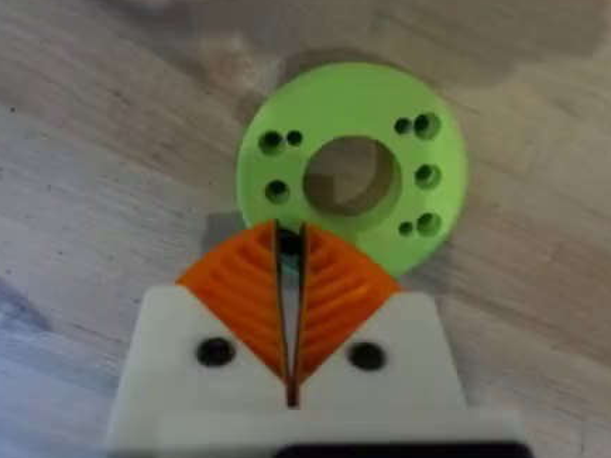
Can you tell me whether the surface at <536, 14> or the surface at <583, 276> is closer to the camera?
surface at <536, 14>

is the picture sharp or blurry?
a bit soft and blurry

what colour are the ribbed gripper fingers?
bright orange

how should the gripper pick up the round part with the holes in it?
line the fingers up over its rim, with one in the centre hole and one outside, then close gently.

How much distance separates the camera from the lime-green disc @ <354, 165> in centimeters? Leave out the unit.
21.3

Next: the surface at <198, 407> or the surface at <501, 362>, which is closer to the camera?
surface at <198, 407>

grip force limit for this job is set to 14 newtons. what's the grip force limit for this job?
the grip force limit is 14 newtons.

